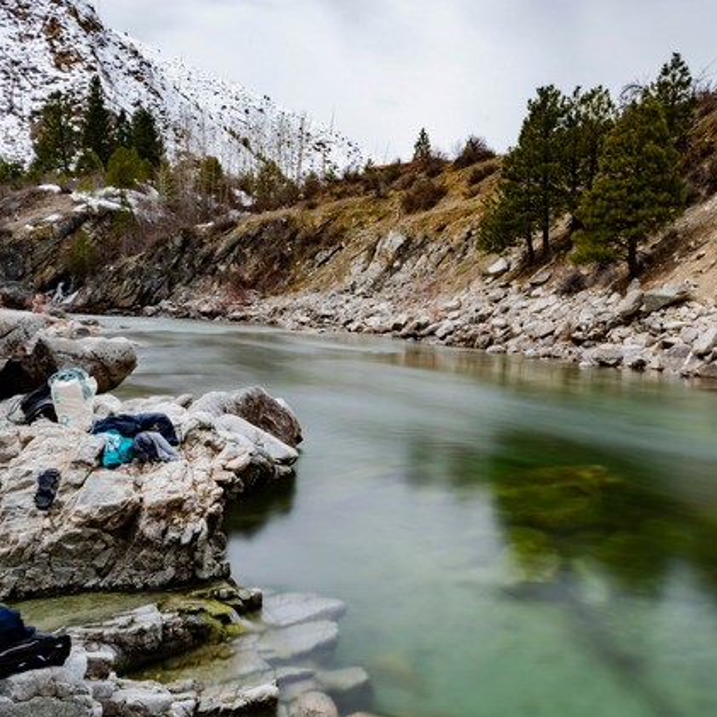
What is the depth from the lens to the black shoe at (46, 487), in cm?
491.8
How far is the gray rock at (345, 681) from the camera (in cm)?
383.2
